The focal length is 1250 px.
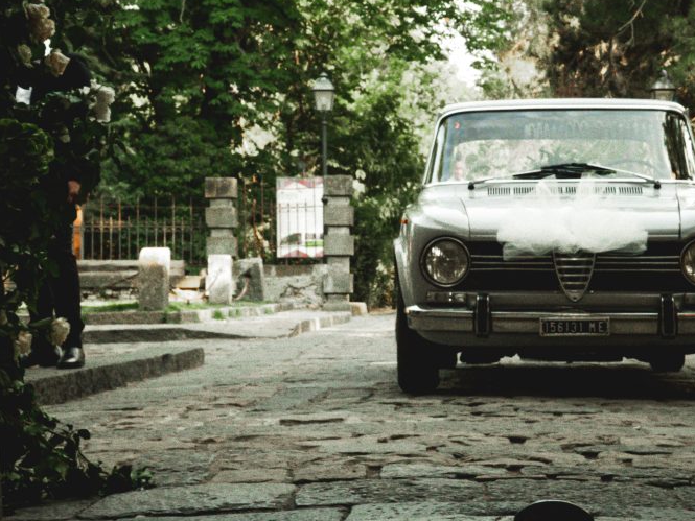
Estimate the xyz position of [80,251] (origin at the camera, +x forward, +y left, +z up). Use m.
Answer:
(22.83, 4.78, 0.17)

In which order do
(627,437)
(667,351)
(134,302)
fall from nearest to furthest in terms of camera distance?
(627,437) < (667,351) < (134,302)

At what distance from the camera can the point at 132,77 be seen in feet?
86.6

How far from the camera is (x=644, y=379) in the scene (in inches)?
329

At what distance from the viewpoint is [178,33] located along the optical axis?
26622 millimetres

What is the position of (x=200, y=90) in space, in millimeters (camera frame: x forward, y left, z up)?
(27148, 3163, 3665)

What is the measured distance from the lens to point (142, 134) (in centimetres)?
2698

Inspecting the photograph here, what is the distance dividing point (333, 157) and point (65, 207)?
2705 cm

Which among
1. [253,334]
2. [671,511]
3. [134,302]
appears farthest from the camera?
[134,302]

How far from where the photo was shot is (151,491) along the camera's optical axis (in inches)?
171

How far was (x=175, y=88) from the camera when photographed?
88.6ft

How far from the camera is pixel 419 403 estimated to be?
684 centimetres

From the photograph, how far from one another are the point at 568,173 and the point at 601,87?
24.2 metres

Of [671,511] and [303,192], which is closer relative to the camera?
[671,511]

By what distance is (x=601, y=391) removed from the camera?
750 cm

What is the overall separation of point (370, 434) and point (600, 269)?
186cm

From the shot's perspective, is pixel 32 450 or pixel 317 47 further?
pixel 317 47

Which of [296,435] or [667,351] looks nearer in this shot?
[296,435]

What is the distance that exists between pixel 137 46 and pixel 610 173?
20.6 metres

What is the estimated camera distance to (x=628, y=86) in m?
30.5

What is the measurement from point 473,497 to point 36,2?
7.29 ft

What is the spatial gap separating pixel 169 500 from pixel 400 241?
11.7 feet

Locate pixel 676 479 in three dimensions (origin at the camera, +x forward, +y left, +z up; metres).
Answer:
(4.39, -1.16, -0.78)
